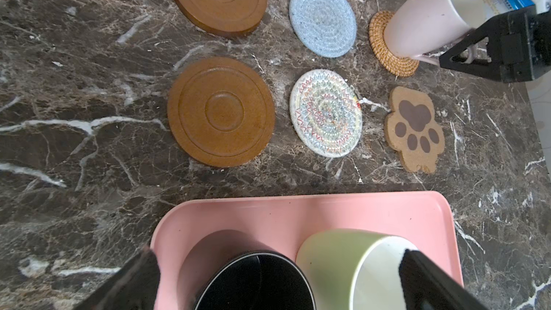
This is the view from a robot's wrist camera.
Operator: Which side of the pale pink mug at (425, 21) would you tap to send it away from the middle of the picture, left or right?
Robot: Left
Operator: Which way, right or left, is the correct direction to pan the camera to centre the pale pink mug at (425, 21)?
Robot: Right
